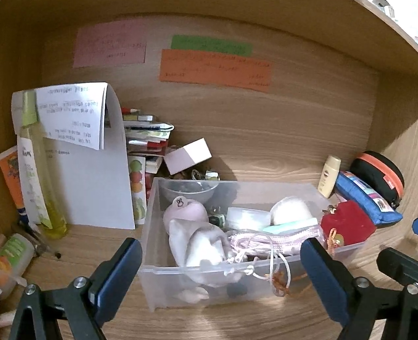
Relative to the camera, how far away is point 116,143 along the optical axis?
232mm

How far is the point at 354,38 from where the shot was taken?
0.223 m

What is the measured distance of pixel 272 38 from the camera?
1.032 ft

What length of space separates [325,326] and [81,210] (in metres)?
0.367

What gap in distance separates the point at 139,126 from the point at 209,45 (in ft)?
0.617

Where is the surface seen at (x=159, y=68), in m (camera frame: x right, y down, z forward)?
(-0.088, -0.180, 0.319)

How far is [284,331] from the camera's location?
5.90 inches

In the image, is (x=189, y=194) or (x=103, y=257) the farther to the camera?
(x=189, y=194)

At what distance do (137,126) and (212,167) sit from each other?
180 millimetres

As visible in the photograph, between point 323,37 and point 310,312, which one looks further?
point 323,37

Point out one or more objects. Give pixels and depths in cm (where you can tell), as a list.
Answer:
- pale stuffed toy (201, 247): 17.7 cm
- clear plastic storage bin (189, 271)
- tall yellow-green spray bottle (38, 168)

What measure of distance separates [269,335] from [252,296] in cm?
4.9

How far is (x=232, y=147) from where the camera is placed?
1.295 feet

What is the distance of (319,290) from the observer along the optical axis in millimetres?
74

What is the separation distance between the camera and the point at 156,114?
0.352 meters

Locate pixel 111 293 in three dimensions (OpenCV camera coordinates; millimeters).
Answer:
(-42, 51, 67)

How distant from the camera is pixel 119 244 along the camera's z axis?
10.00 inches

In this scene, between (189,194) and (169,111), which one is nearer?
(189,194)
